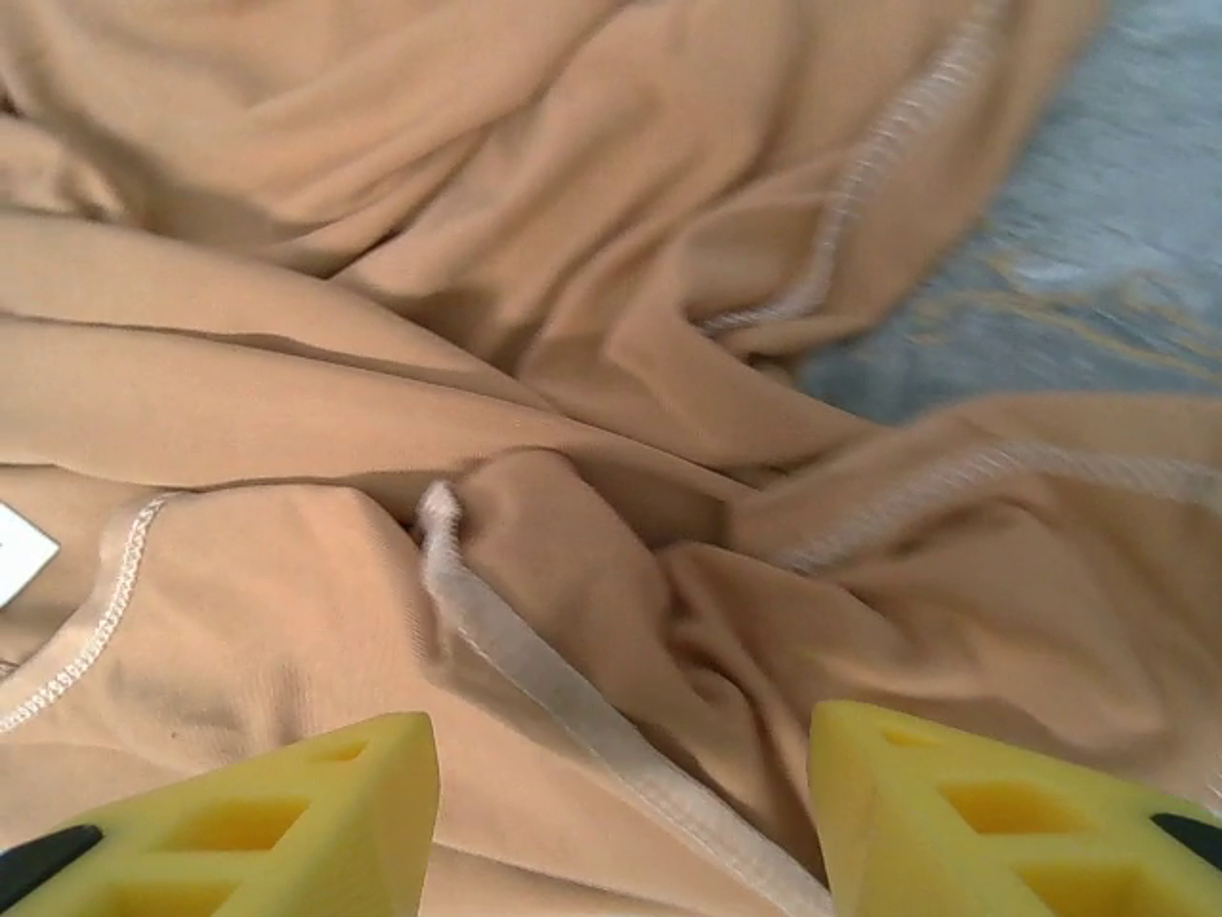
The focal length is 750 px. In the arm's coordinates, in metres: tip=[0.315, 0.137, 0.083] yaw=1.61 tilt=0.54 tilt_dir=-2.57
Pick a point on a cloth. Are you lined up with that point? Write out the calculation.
Cloth: at (409, 306)
Going straight down, the gripper lands at: (678, 671)
Gap right in the image: about -0.062 m
Gap up in the image: about 0.071 m
Image right, in the arm's axes = (cos(yaw), sin(yaw)) = (cos(1.61), sin(1.61)) = (-0.039, 0.999)
Image up, in the arm's axes = (-sin(yaw), cos(yaw)) = (-0.999, -0.039)
Move = gap right * image right + gap up * image up = -0.062 * (-0.039, 0.999) + 0.071 * (-0.999, -0.039) = (-0.069, -0.065) m
New position = tip + move = (0.315, 0.137) + (-0.069, -0.065) = (0.246, 0.072) m
Distance to move = sqrt((-0.069)^2 + (-0.065)^2) = 0.095 m
Lined up (within 0.02 m)? 0.095 >= 0.02, so no
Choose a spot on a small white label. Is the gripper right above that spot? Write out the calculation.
Small white label: at (27, 549)
Going straight down, the gripper lands at: (678, 671)
Gap right in the image: about -0.176 m
Gap up in the image: about 0.018 m
Image right, in the arm's axes = (cos(yaw), sin(yaw)) = (cos(1.61), sin(1.61)) = (-0.039, 0.999)
Image up, in the arm's axes = (-sin(yaw), cos(yaw)) = (-0.999, -0.039)
Move = gap right * image right + gap up * image up = -0.176 * (-0.039, 0.999) + 0.018 * (-0.999, -0.039) = (-0.011, -0.177) m
New position = tip + move = (0.315, 0.137) + (-0.011, -0.177) = (0.304, -0.040) m
Distance to move = sqrt((-0.011)^2 + (-0.177)^2) = 0.177 m
Lined up (within 0.02 m)? 0.177 >= 0.02, so no
